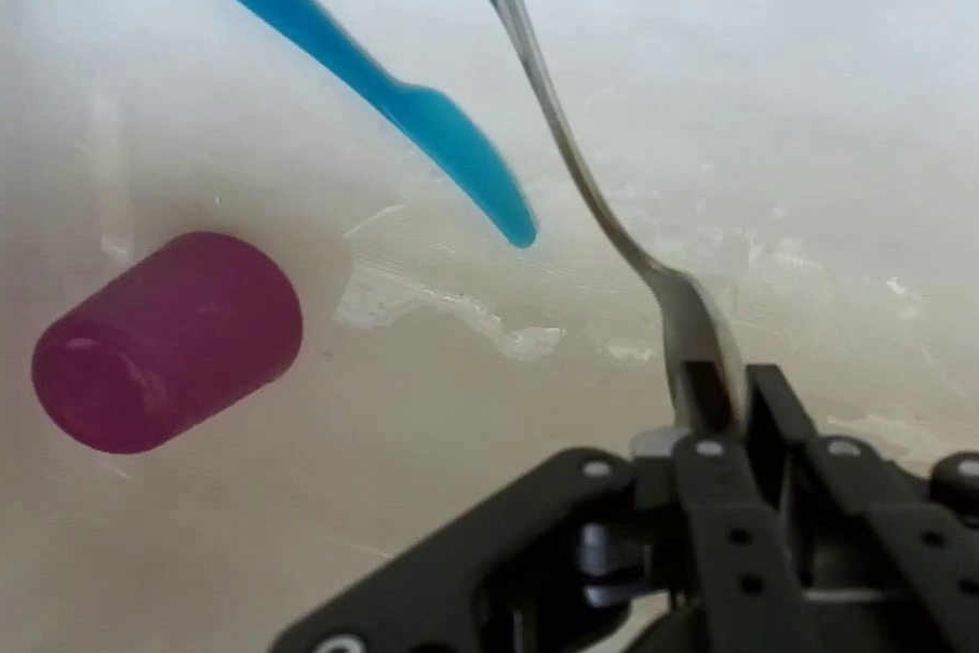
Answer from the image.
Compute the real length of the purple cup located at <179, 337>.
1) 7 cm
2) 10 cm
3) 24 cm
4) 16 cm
2
